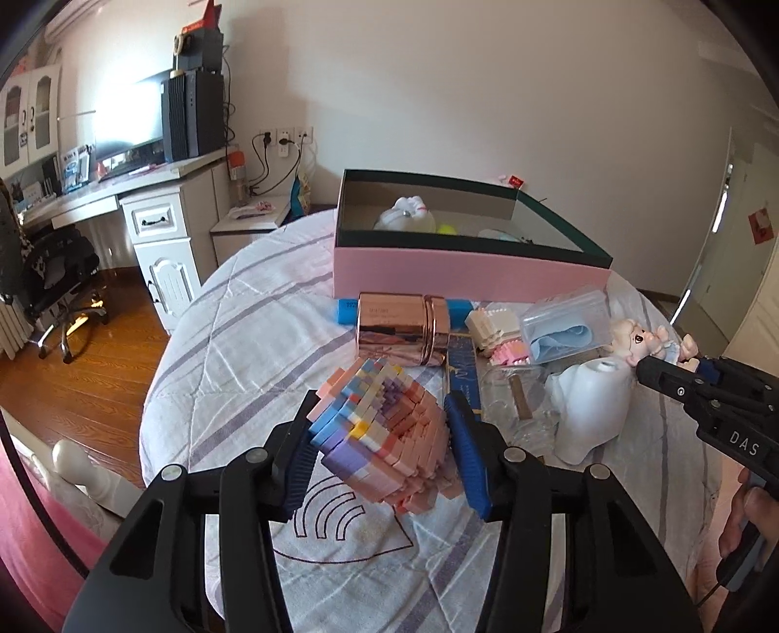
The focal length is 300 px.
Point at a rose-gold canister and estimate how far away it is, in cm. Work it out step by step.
Pixel: (404, 330)
Edge pixels: (357, 328), (449, 332)
Size in the image = √((449 − 357)² + (332 − 328)²) = 92 px
True size ≈ 5.1 cm
Depth = focal length × true size / size in the image = 300 × 5.1 / 92 = 16.6 cm
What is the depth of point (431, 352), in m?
0.171
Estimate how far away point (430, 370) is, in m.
0.185
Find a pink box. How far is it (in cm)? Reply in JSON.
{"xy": [550, 258], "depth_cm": 23.2}
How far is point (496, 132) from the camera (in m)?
1.173
